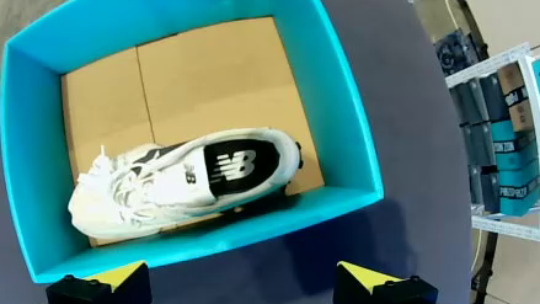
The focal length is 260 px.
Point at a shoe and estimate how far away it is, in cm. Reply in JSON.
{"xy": [154, 188], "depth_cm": 24.2}
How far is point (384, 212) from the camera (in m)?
0.354
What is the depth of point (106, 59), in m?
0.332
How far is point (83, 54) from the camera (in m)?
0.302
